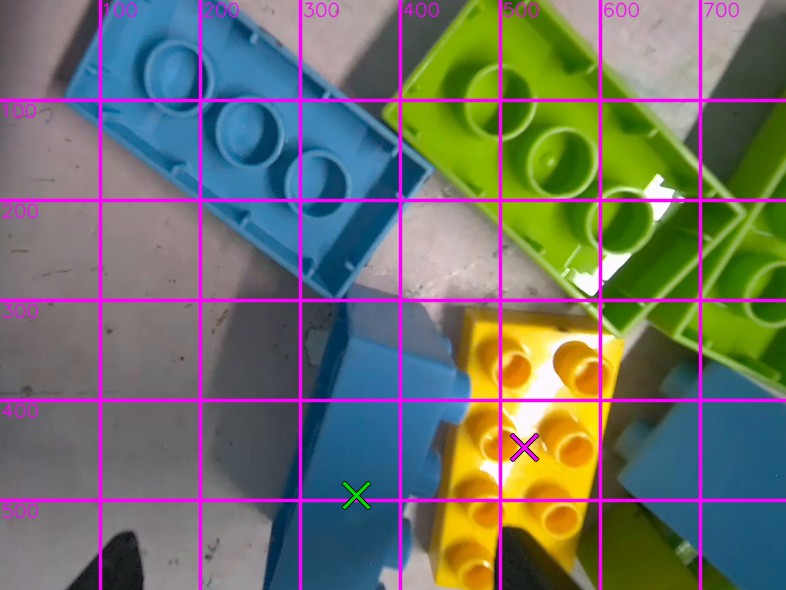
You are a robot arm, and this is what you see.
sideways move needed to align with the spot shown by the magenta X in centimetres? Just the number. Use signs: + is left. -4.7
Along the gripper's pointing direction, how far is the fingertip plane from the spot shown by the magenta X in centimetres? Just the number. 2.2
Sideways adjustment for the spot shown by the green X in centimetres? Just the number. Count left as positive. -0.8
